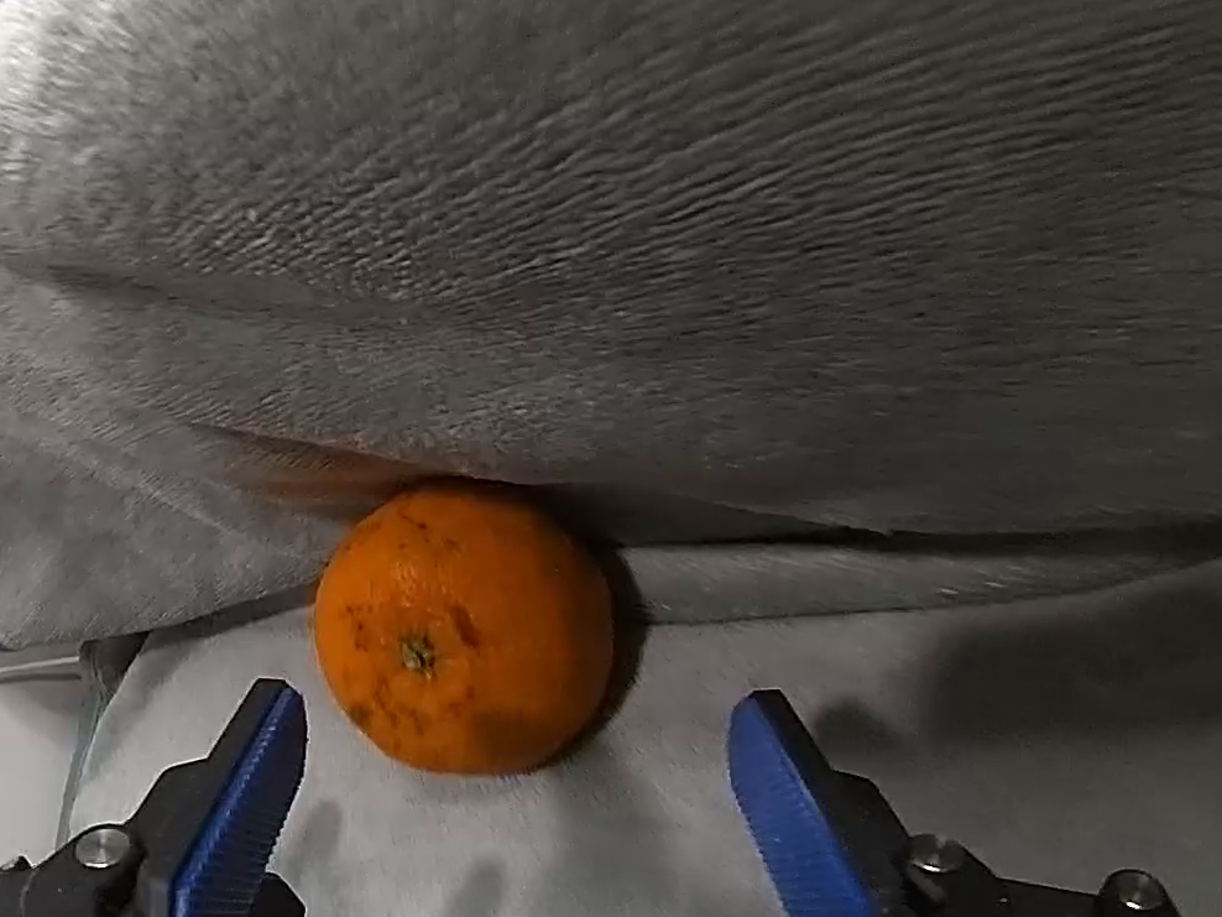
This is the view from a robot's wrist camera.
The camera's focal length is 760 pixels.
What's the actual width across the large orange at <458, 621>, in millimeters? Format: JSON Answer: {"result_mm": 72}
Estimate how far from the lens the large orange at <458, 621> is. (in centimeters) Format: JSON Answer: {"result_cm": 16.2}
